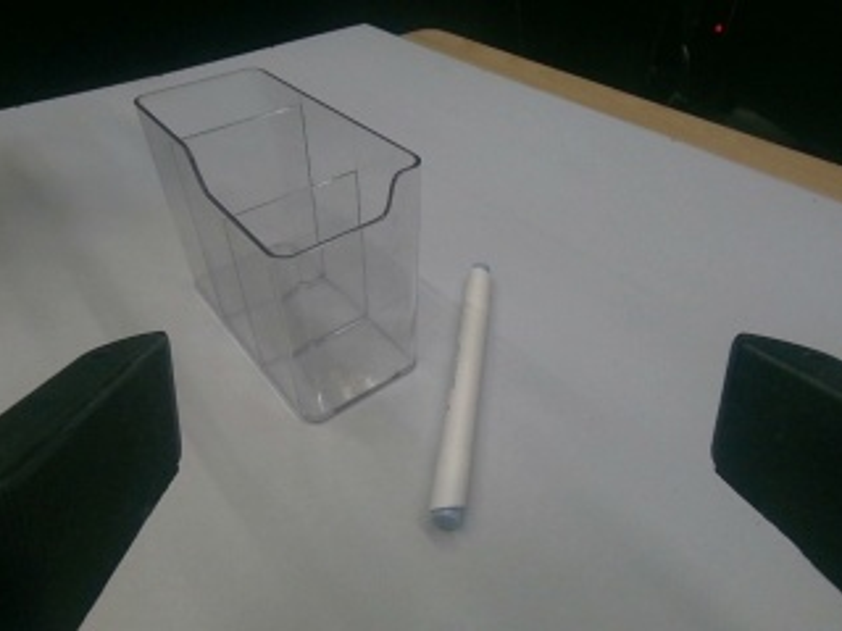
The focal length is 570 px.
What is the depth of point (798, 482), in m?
0.075
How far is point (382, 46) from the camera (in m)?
0.608
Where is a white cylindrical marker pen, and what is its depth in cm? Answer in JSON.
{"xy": [456, 443], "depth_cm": 21.5}
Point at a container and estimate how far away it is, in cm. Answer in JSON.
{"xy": [317, 203], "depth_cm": 22.9}
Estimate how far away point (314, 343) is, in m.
0.214
